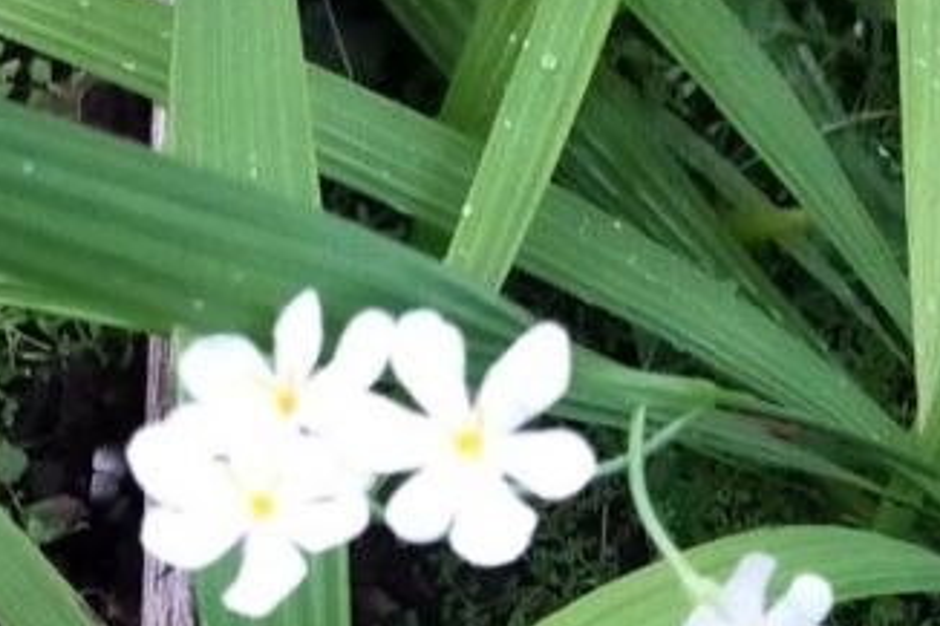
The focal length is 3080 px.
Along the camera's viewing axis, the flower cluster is 0.58 metres out.
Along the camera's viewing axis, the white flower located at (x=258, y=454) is 0.58 metres out.
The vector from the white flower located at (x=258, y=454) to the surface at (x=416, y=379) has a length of 0.03 metres.
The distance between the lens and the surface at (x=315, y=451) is 0.58 metres.
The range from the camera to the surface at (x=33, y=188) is 0.58 metres.
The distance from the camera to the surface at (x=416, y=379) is 0.59 metres.
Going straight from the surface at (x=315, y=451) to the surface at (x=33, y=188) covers 0.07 metres.
